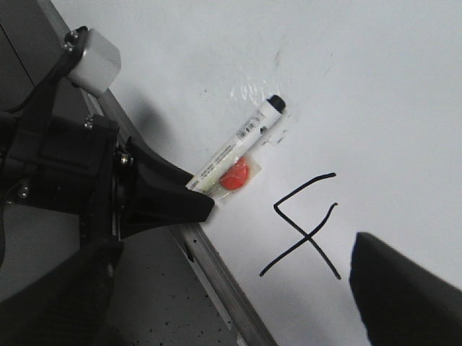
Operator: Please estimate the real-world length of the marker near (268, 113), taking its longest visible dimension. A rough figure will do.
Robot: approximately 10 cm
